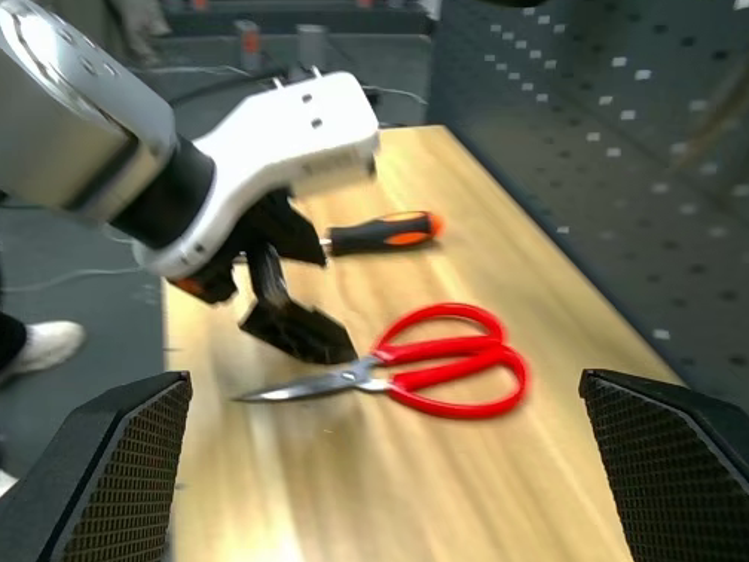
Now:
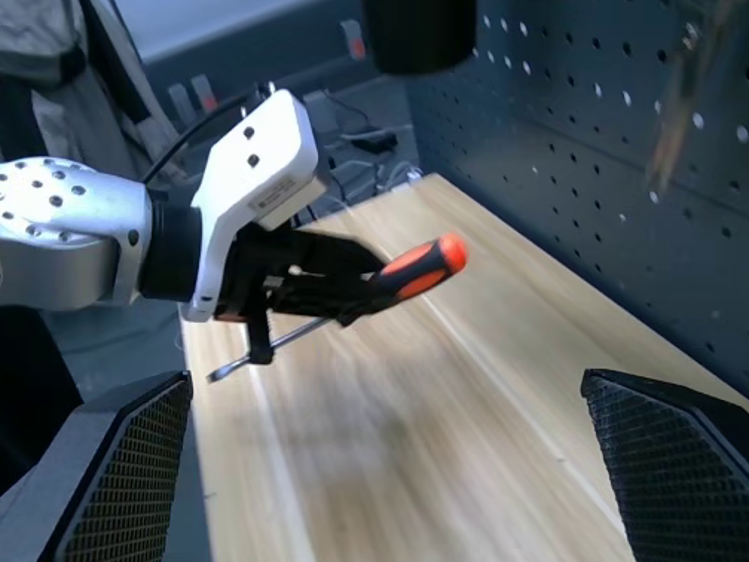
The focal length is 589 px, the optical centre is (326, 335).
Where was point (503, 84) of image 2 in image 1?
[544, 49]
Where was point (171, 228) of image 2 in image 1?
moved
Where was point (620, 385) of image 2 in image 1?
on the gripper
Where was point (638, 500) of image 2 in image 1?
on the gripper
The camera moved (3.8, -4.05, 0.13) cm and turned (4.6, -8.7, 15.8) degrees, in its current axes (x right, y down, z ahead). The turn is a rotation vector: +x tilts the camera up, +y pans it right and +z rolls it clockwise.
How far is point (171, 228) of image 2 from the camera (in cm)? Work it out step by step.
Match in image 1: it moved, so can't triangulate
Depth ≈ 26.6 cm
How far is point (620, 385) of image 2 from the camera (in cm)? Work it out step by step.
Match in image 1: it moves with the camera, so can't triangulate
Depth ≈ 9.2 cm
